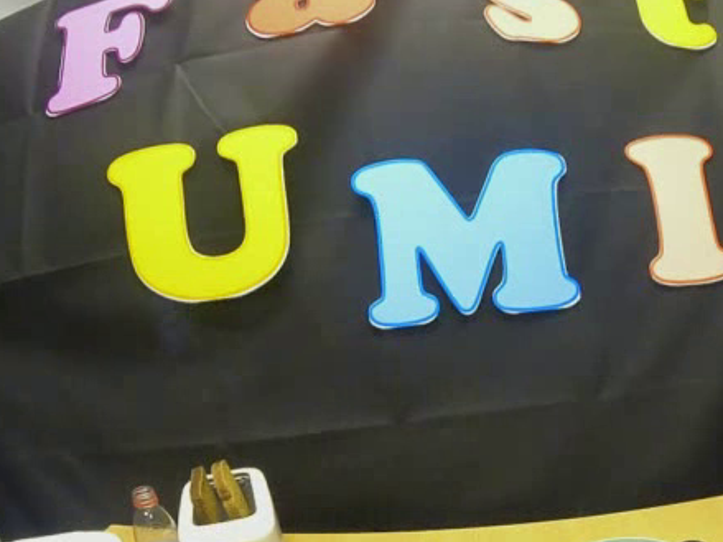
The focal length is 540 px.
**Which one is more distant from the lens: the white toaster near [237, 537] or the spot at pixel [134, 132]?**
The spot at pixel [134, 132].

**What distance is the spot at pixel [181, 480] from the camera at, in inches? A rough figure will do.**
Somewhere near 34 inches.

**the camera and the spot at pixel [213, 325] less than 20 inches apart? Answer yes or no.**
no

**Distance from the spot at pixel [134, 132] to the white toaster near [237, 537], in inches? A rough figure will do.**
Best guess: 31 inches.

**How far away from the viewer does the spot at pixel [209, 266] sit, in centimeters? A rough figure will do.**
86 centimeters from the camera.

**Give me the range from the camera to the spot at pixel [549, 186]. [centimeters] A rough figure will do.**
85 centimeters from the camera.

